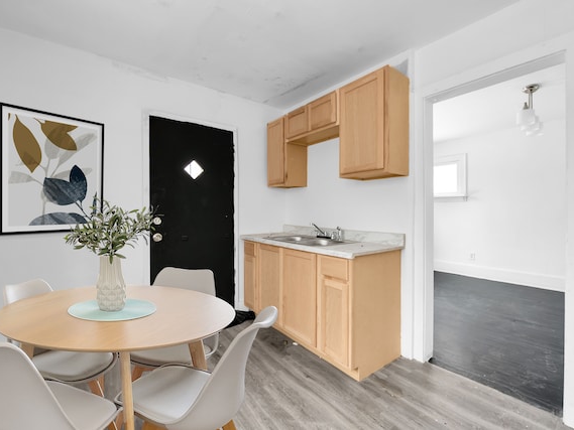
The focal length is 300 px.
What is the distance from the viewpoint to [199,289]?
2.02m

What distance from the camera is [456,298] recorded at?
3958 millimetres

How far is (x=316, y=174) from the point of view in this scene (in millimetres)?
3390

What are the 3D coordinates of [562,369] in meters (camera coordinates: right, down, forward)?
(2.03, 1.14, 2.18)

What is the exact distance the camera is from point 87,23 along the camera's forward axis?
2.15 m

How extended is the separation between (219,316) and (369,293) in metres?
1.27

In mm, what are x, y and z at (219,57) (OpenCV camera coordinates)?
(-577, -1348, 2600)

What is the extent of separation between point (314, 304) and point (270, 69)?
7.01ft

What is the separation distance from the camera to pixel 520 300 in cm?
383

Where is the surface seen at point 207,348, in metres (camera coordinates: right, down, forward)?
(-0.48, 0.81, 1.82)

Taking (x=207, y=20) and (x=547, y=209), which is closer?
(x=207, y=20)

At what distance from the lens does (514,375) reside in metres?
2.13

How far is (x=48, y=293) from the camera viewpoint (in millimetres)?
1726

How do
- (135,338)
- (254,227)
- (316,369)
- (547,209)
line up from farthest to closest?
(547,209)
(254,227)
(316,369)
(135,338)

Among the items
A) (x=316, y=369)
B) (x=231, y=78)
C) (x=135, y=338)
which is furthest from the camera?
(x=231, y=78)

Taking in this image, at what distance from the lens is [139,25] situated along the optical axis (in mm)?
2163

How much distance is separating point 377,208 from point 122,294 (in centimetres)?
209

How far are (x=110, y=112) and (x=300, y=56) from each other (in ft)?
5.59

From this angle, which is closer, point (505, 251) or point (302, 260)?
point (302, 260)

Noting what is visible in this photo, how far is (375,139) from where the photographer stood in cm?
231

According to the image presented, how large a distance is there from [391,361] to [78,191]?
2.86 metres

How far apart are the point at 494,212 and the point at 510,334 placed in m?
2.80

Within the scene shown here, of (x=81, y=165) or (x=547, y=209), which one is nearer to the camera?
(x=81, y=165)
